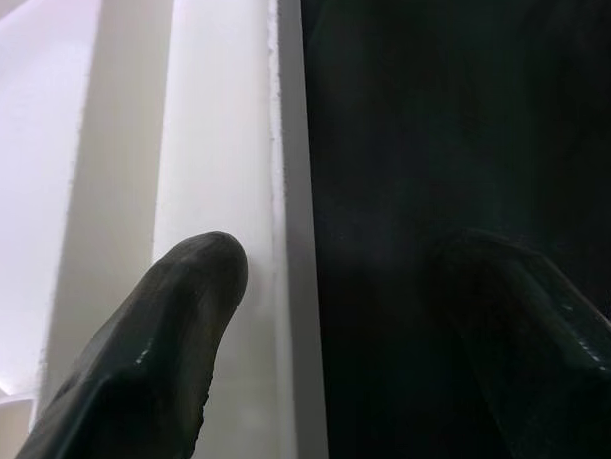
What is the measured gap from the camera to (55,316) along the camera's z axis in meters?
0.10

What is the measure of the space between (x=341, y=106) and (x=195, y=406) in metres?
0.10

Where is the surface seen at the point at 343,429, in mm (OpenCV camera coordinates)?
(9, 49, 100)

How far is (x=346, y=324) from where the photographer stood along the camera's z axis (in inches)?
4.37

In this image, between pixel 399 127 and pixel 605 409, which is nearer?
pixel 605 409

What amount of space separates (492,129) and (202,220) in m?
0.09

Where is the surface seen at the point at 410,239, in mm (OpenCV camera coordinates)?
(29, 3, 114)

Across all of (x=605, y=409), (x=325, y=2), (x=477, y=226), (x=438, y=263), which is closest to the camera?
(x=605, y=409)

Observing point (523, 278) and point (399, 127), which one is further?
point (399, 127)

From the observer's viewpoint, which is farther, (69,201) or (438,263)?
(69,201)

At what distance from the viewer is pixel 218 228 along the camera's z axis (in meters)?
0.13

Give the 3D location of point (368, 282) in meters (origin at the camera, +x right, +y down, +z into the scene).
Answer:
(0.017, 0.015, 0.113)

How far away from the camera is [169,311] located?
0.212 feet

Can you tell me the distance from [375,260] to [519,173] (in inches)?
1.87

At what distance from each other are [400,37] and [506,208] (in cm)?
6.7

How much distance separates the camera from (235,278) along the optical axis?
0.292 ft

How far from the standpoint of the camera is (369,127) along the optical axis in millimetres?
129

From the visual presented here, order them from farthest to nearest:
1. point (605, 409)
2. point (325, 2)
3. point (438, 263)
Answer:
point (325, 2) > point (438, 263) > point (605, 409)

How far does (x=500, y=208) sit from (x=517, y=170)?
1.3cm

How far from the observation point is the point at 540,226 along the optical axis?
108 mm

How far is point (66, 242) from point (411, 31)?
0.12 m

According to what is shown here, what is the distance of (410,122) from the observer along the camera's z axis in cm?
12.6

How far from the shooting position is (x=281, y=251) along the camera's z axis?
0.10m
